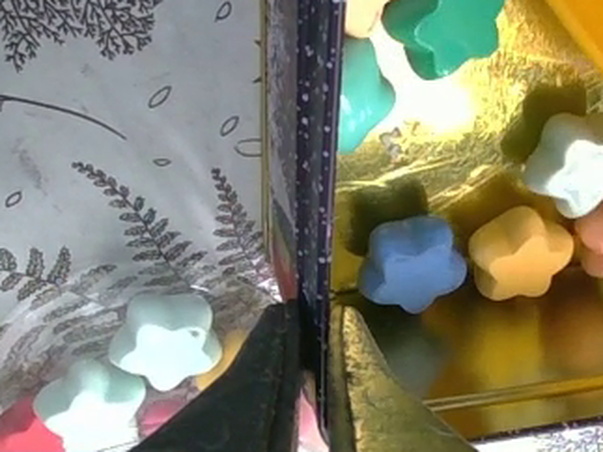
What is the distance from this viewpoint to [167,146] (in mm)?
167

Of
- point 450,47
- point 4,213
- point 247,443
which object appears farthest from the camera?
point 4,213

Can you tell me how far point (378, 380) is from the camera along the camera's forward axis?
104mm

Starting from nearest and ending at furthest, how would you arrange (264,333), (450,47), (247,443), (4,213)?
(247,443) → (264,333) → (450,47) → (4,213)

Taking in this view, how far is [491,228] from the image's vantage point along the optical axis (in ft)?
0.605

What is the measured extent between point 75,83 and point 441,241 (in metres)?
0.083

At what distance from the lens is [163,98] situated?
16.1cm

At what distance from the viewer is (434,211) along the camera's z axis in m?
0.185

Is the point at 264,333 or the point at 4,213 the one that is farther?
the point at 4,213

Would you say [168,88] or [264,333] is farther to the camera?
[168,88]

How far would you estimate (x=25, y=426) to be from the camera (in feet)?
0.622

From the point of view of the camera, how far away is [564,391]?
177 mm

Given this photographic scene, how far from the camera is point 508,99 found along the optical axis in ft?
0.560

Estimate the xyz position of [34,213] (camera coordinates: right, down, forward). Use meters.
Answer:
(-0.056, -0.003, 0.169)

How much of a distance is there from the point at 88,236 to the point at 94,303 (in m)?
0.019

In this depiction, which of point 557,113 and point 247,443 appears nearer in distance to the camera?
point 247,443

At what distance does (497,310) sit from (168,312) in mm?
77

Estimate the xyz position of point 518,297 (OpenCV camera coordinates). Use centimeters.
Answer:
(5.2, 1.7, 19.2)

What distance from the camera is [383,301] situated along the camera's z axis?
0.182m

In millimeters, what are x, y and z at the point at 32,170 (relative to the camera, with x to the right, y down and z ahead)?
(-54, -11, 164)

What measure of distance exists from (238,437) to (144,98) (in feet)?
0.301

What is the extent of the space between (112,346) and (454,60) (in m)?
0.098
